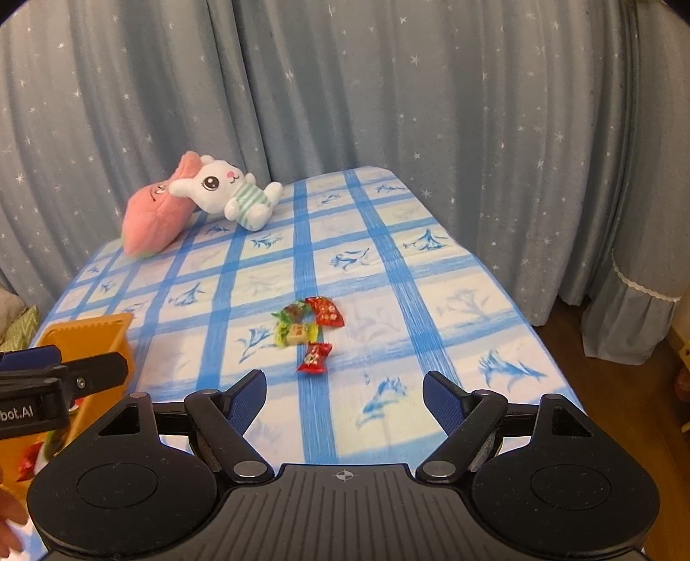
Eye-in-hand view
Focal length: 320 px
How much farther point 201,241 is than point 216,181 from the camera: 89 mm.
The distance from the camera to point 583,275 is 1095 mm.
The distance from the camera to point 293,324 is 354 mm.
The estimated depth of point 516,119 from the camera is 755 mm.
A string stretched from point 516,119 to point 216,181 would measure 849 mm.
